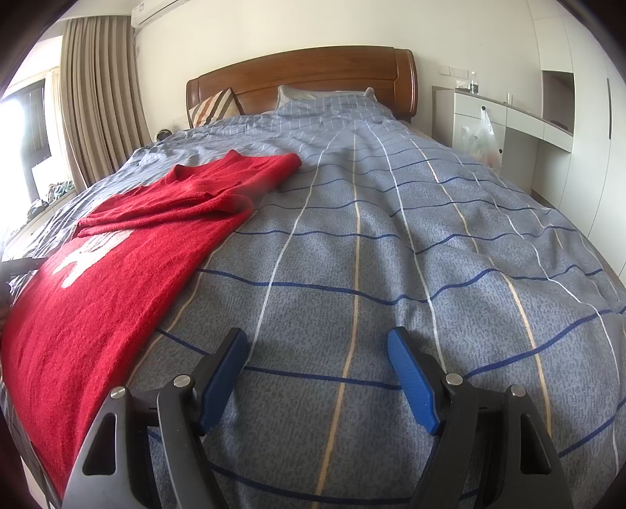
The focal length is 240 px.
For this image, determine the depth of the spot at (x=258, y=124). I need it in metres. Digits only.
1.00
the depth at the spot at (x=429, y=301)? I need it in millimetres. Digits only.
112
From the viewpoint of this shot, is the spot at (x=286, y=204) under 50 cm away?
yes
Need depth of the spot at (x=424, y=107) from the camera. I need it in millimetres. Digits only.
1406
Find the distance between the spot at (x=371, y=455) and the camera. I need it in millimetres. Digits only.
62
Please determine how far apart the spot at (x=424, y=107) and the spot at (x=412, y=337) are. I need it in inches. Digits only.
78
